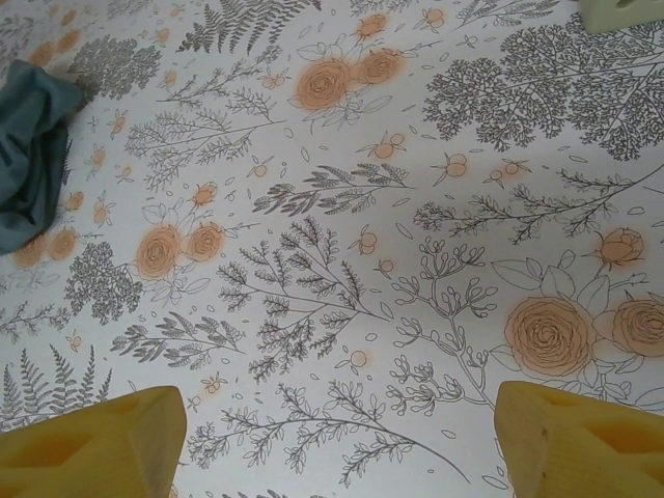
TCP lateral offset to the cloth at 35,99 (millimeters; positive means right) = -260
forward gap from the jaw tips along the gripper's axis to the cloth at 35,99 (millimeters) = 304
